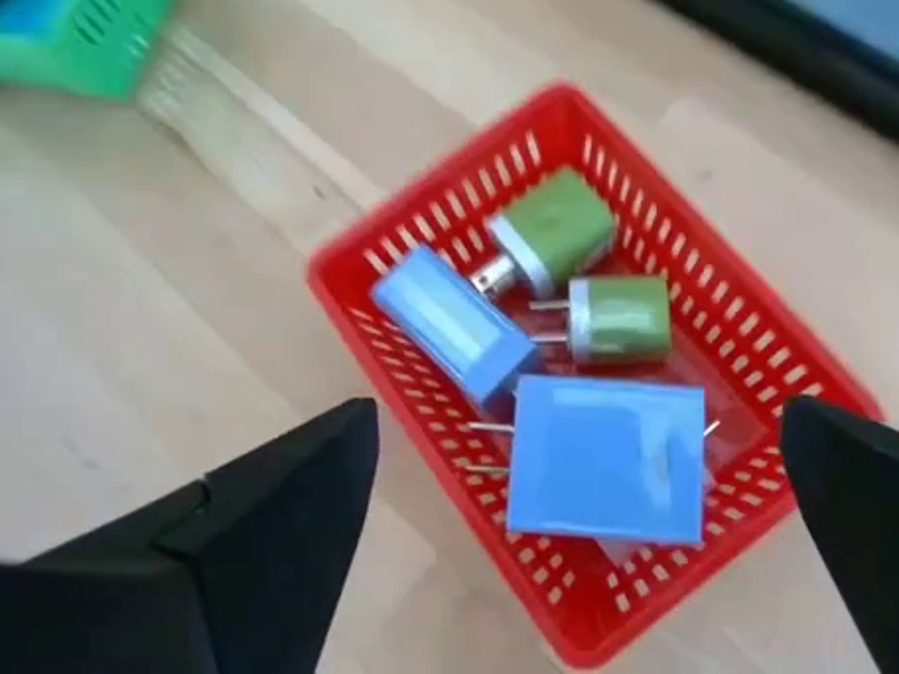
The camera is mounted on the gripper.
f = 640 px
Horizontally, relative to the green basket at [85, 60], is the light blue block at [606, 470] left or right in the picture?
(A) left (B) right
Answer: (B) right
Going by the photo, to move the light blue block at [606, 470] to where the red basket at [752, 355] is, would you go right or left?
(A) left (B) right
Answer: (B) right
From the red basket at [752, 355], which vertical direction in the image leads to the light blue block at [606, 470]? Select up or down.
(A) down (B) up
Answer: (A) down
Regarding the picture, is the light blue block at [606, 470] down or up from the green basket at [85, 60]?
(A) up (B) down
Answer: (B) down
